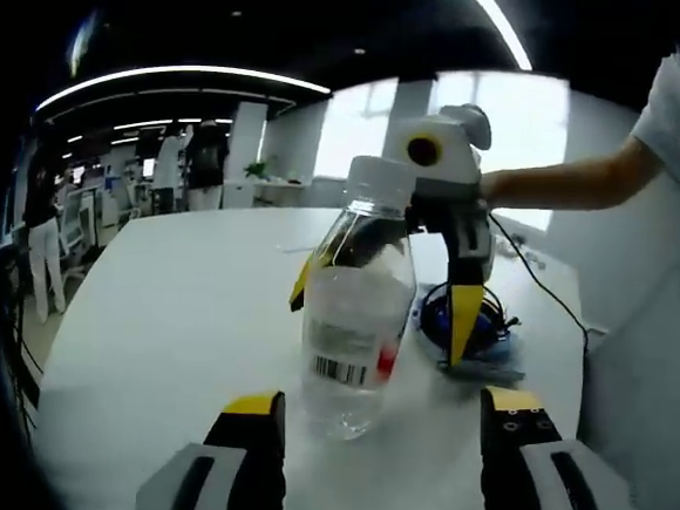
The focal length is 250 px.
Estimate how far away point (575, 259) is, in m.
1.808
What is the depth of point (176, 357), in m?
0.175
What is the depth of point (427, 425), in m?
0.180
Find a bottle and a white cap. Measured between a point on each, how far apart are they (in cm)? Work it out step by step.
Bottle: pixel (359, 290), depth ≈ 10.9 cm
White cap: pixel (380, 181), depth ≈ 10.1 cm
Difference across the image ≈ 4.8 cm
Depth difference = 10.9 - 10.1 = 0.8 cm
Distance = sqrt(difference across the image^2 + depth difference^2) = sqrt(4.8^2 + 0.8^2) = 4.9 cm
